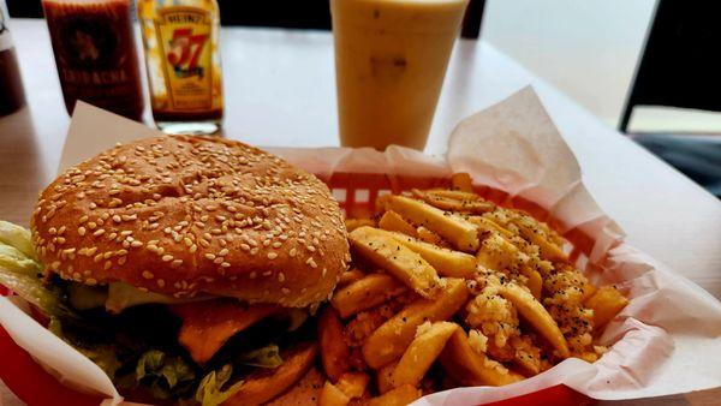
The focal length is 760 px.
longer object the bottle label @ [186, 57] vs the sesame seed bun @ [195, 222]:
The sesame seed bun.
